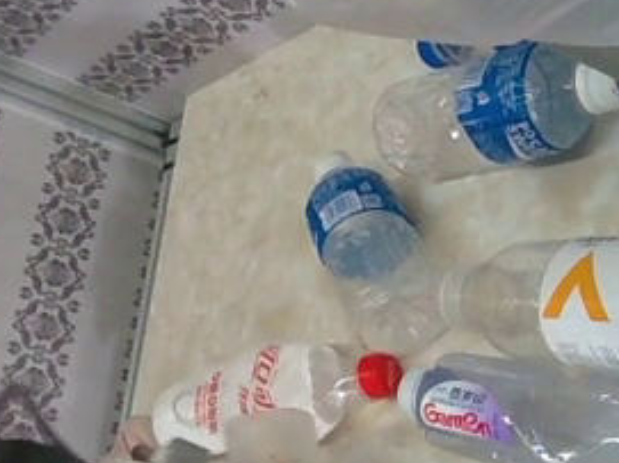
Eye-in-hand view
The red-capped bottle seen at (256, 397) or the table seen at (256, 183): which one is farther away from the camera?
The table, by depth.
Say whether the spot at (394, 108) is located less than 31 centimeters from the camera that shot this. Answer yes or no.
No.
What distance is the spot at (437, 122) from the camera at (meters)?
0.557 meters, roughly.
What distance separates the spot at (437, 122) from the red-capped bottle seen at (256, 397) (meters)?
Estimated: 0.223 meters.
